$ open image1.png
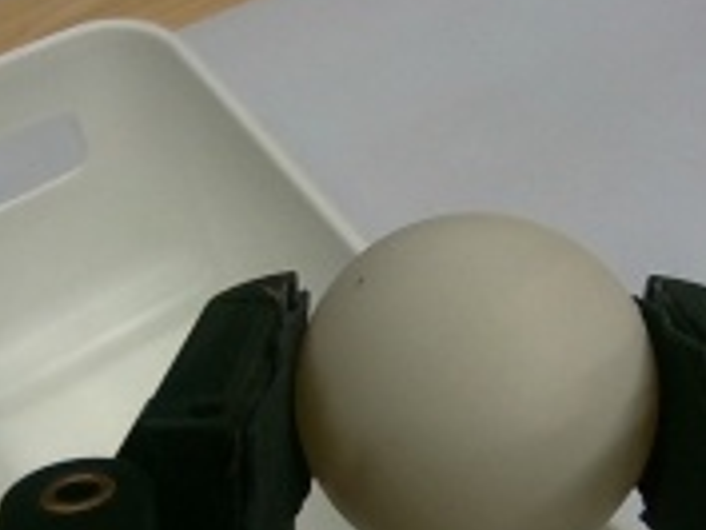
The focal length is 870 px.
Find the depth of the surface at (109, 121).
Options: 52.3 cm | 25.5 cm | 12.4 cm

25.5 cm

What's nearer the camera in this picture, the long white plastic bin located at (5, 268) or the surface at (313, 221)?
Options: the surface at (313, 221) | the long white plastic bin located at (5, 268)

the surface at (313, 221)

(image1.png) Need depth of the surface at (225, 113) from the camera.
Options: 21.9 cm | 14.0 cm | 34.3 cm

21.9 cm

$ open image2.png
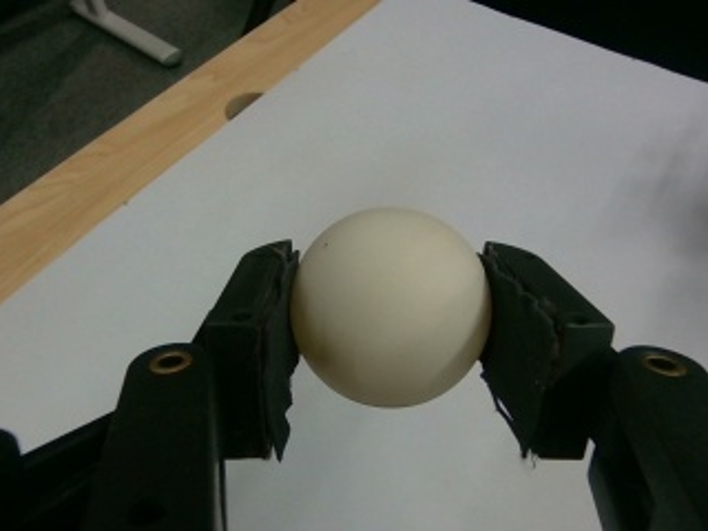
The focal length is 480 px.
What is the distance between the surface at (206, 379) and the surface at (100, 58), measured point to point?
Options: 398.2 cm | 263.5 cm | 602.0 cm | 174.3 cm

174.3 cm

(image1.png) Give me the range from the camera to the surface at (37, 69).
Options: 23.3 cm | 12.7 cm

23.3 cm

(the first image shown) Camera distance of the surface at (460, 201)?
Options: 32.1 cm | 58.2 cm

32.1 cm

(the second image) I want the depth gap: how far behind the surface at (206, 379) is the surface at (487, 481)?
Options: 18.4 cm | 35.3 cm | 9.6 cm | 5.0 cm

18.4 cm

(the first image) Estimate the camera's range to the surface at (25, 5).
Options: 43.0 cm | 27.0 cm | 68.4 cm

43.0 cm

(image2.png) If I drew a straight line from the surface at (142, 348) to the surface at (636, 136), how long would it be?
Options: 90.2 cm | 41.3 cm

41.3 cm

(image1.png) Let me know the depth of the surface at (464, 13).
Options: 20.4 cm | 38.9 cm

38.9 cm

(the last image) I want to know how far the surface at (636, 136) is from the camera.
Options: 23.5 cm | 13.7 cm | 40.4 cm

40.4 cm

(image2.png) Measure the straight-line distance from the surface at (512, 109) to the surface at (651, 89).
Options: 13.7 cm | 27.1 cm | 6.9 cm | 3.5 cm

13.7 cm

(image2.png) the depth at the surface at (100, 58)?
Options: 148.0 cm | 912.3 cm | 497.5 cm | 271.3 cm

148.0 cm

